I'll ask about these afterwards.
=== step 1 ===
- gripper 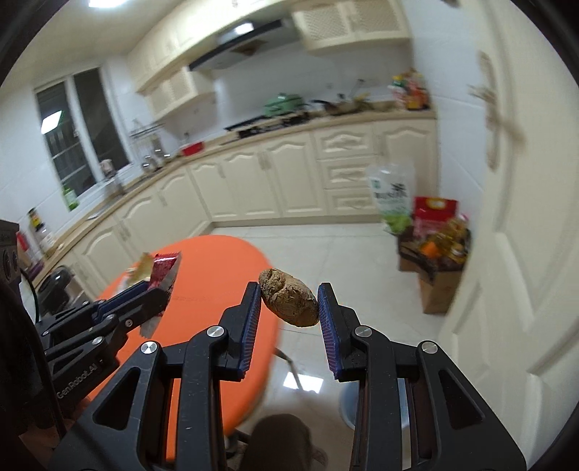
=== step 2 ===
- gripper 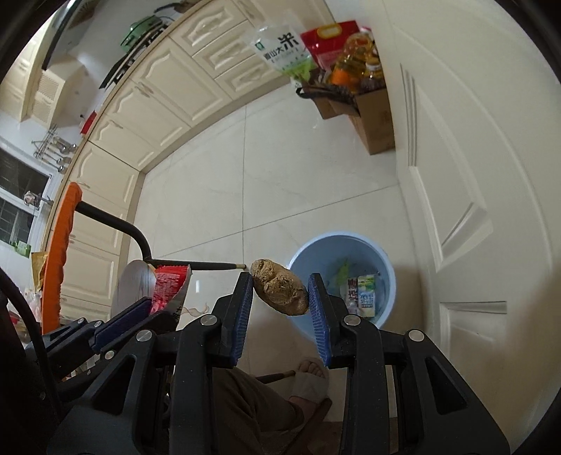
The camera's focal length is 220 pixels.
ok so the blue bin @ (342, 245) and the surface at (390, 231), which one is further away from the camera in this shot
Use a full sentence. Of the blue bin @ (342, 245) and the surface at (390, 231), the more distant from the viewpoint is the surface at (390, 231).
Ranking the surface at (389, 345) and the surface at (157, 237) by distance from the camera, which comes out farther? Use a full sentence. Comparing the surface at (157, 237) and the surface at (389, 345), the more distant object is the surface at (157, 237).
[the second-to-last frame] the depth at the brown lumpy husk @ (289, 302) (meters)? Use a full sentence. The z-distance from the camera to the brown lumpy husk @ (289, 302) is 0.11 m.
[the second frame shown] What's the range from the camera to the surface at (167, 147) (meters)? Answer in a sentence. The camera's distance to the surface at (167, 147) comes out to 1.50 m.
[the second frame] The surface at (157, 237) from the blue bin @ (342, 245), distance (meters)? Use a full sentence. The real-world distance between the surface at (157, 237) and the blue bin @ (342, 245) is approximately 1.19 m.
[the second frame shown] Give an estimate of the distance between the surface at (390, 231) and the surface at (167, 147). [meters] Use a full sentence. From the surface at (390, 231) to the surface at (167, 147) it is 1.65 m.
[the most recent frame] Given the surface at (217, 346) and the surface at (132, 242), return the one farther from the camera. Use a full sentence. Out of the surface at (217, 346) and the surface at (132, 242), the one further from the camera is the surface at (132, 242).
